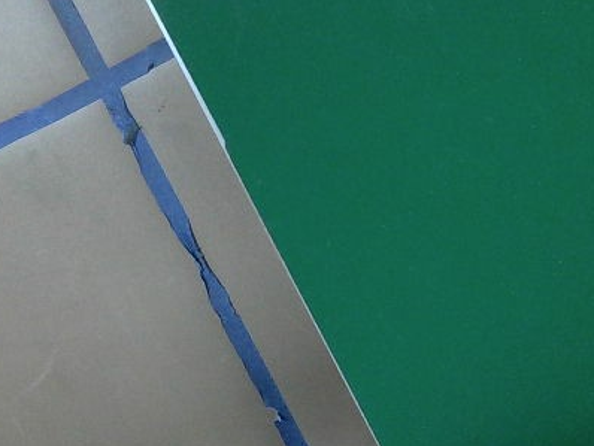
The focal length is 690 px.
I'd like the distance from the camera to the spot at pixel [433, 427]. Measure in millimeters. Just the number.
262
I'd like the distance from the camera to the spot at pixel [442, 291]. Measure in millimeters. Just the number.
255
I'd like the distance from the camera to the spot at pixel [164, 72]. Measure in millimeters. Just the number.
322
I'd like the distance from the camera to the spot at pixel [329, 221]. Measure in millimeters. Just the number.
254
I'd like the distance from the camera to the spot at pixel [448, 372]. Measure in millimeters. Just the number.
259
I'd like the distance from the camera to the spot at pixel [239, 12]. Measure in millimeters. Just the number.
246
